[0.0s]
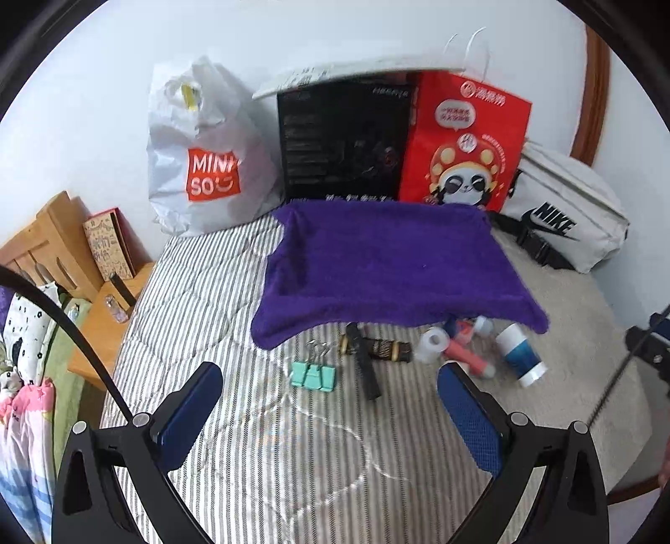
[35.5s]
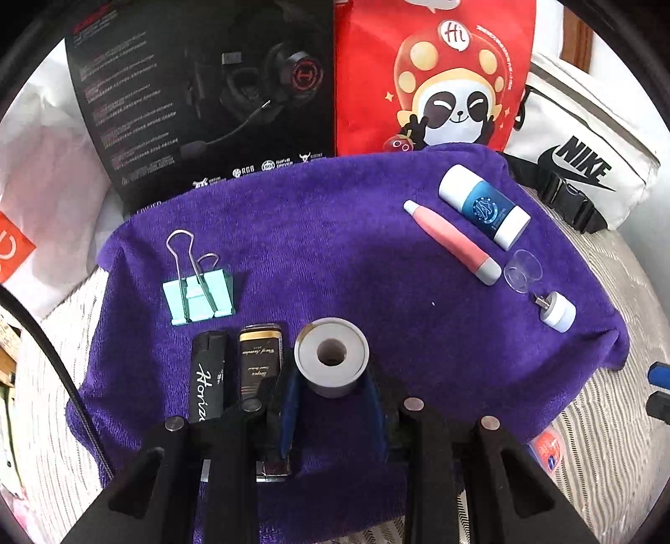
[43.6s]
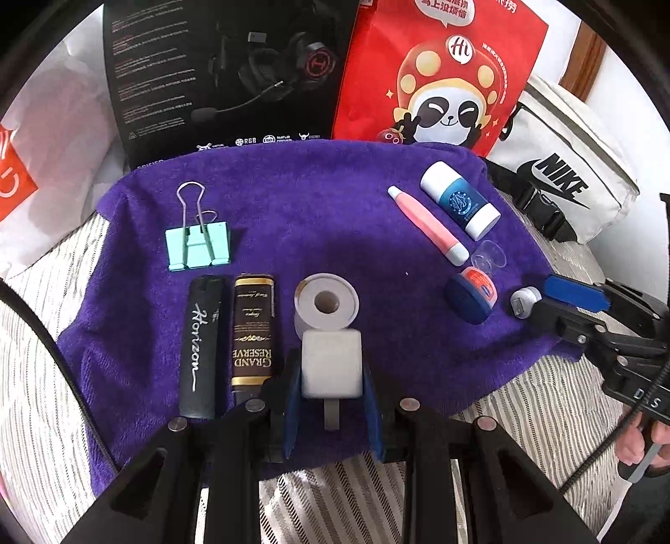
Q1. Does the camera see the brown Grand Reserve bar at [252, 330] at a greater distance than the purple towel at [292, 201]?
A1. No

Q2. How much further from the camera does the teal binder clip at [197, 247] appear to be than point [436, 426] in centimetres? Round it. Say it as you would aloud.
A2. Eight centimetres

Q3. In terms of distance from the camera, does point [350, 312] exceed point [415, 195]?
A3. No

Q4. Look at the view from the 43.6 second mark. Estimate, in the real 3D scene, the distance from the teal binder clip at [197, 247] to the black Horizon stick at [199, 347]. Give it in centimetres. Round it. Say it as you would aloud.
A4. Six centimetres

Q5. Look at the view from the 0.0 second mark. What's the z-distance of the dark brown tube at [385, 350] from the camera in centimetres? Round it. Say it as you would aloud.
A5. Twenty-six centimetres

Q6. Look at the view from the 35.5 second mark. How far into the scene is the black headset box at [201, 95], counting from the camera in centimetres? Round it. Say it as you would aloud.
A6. Thirteen centimetres

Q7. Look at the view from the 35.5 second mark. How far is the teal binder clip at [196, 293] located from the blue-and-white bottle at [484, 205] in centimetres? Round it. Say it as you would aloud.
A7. Twenty centimetres

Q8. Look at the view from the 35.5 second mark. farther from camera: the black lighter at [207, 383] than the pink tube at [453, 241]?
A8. No

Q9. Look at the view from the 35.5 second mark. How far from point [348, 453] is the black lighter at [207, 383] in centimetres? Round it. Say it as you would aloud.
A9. Eight centimetres

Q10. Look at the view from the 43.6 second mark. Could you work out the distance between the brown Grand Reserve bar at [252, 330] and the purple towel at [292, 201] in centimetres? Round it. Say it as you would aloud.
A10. Eleven centimetres

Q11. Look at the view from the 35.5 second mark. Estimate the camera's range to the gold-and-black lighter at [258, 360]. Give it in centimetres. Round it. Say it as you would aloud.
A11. Twelve centimetres

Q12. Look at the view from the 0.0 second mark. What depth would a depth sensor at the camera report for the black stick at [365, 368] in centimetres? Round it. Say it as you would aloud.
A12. Twenty-four centimetres

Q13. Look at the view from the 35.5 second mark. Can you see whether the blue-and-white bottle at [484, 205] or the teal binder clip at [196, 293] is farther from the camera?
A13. The blue-and-white bottle

